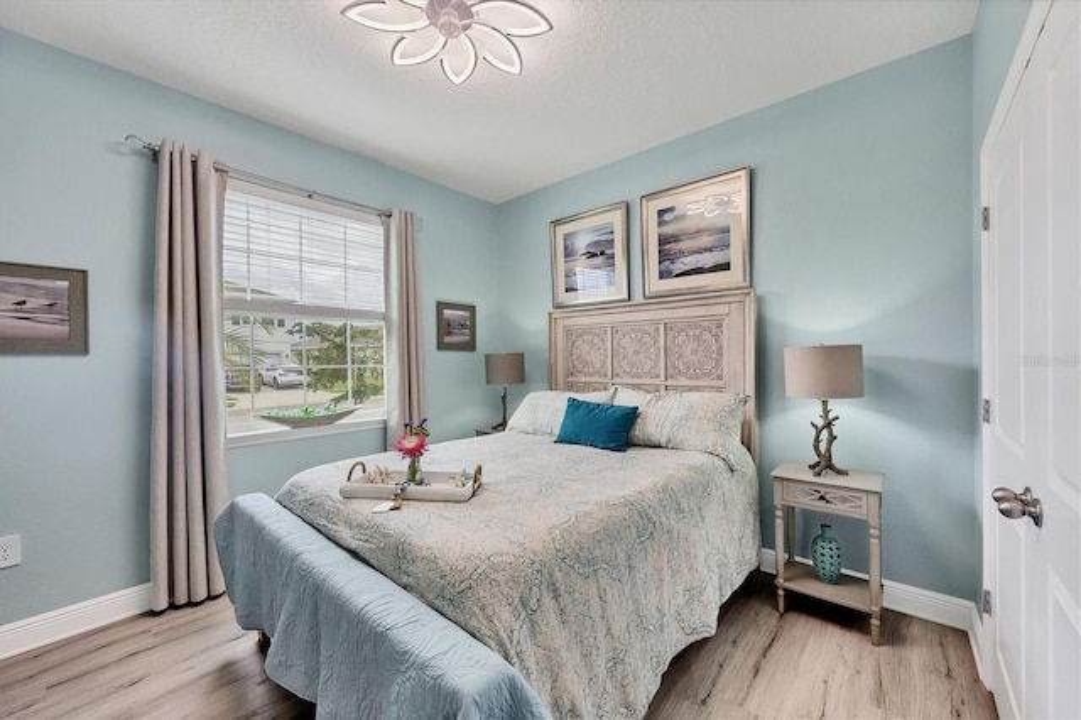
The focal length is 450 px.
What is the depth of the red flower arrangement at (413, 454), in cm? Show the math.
Endpoints: (423, 418), (410, 483)
Actual size ≈ 27.2 cm
Size in the image = √((423 - 410)² + (483 - 418)²) = 66 px
Distance = focal length · actual size / size in the image = 450 · 27.2 / 66 = 185.5 cm
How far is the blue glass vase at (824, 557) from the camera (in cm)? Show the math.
Endpoints: (827, 523), (827, 583)
Actual size ≈ 29.7 cm
Size in the image = 583 - 523 = 60 px
Distance = focal length · actual size / size in the image = 450 · 29.7 / 60 = 222.8 cm
